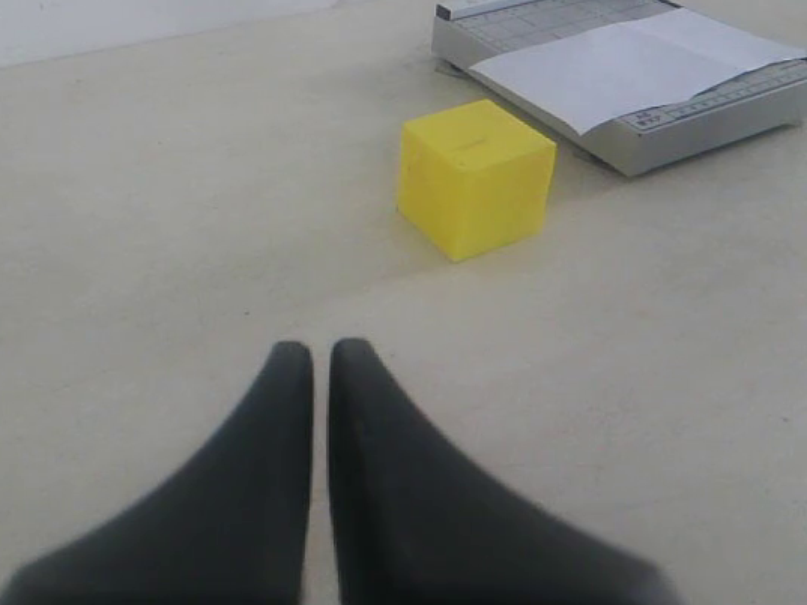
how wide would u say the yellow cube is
approx. 9.3cm

